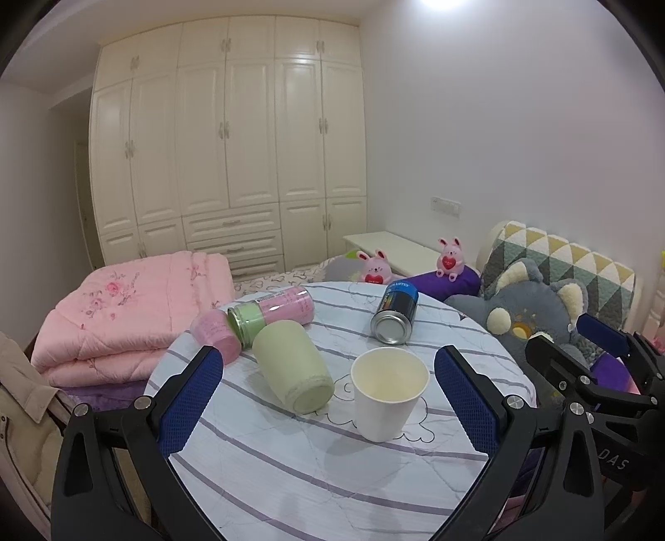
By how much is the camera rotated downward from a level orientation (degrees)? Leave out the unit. 22
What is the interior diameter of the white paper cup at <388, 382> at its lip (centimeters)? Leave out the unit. 6.6
